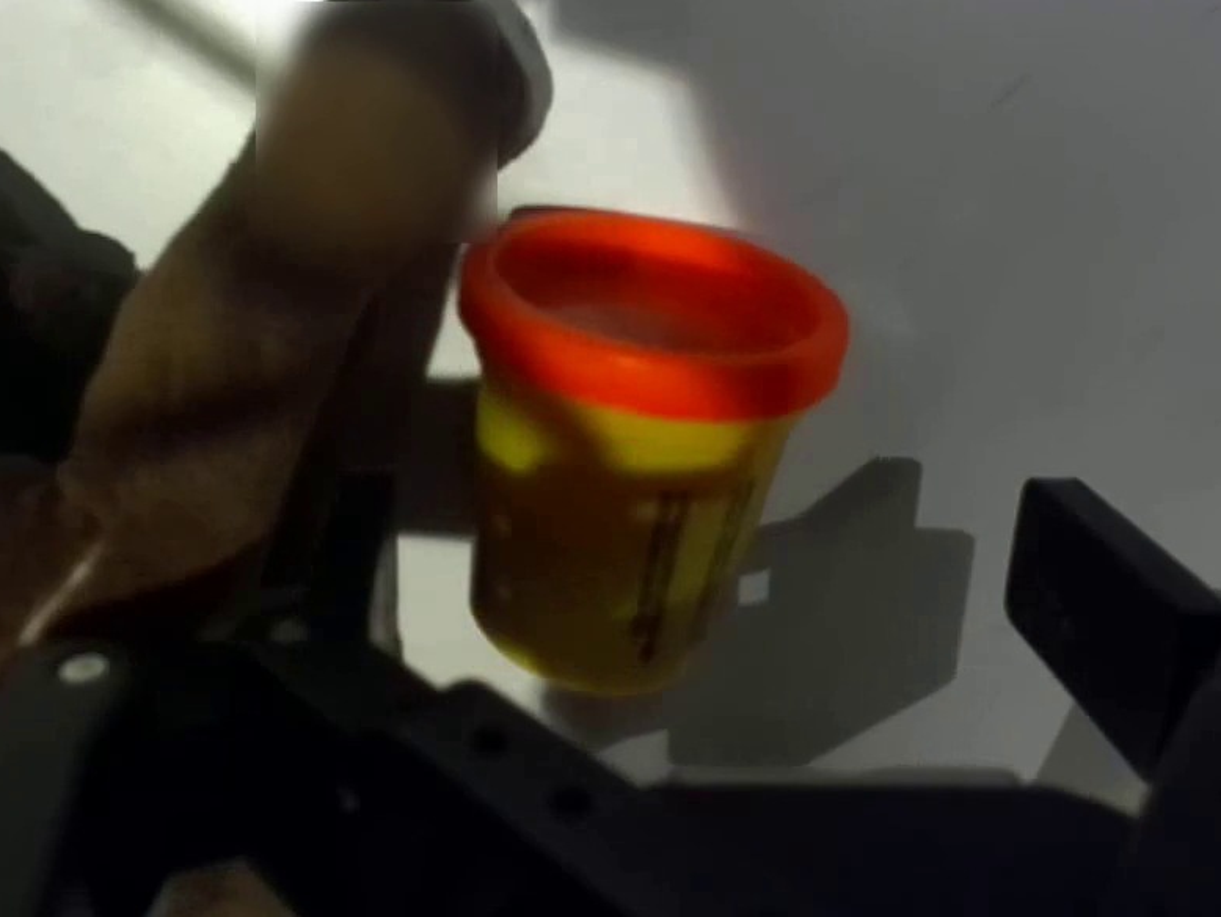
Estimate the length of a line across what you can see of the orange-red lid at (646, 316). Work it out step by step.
True size ≈ 5.0 cm
Edges: (459, 287), (846, 347)
Apparent size = sqrt((846 - 459)^2 + (347 - 287)^2) = 392 px
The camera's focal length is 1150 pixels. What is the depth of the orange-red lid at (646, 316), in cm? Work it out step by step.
Distance from the camera = focal length * true size / apparent size = 1150 * 5.0 / 392 = 14.7 cm
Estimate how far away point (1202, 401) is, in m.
0.185
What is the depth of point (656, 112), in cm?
17.5
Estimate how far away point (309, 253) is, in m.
0.134
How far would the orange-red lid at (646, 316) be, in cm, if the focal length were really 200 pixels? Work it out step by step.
Distance from the camera = focal length * true size / apparent size = 200 * 5.0 / 392 = 2.6 cm
